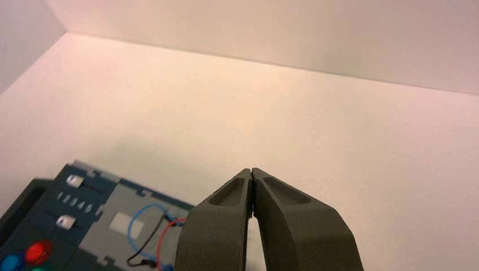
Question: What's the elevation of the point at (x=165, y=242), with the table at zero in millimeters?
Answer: 85

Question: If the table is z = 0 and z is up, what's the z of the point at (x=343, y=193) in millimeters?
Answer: 0

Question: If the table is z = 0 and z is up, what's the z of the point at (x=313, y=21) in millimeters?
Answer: 124

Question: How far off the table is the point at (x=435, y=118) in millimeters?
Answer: 0

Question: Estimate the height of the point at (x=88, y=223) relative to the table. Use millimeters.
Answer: 86

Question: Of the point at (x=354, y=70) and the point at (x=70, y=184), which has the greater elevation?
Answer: point at (x=70, y=184)

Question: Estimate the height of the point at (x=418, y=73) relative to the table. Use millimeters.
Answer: 35

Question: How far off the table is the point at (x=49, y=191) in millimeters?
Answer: 87

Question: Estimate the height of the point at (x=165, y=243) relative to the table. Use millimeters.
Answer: 86

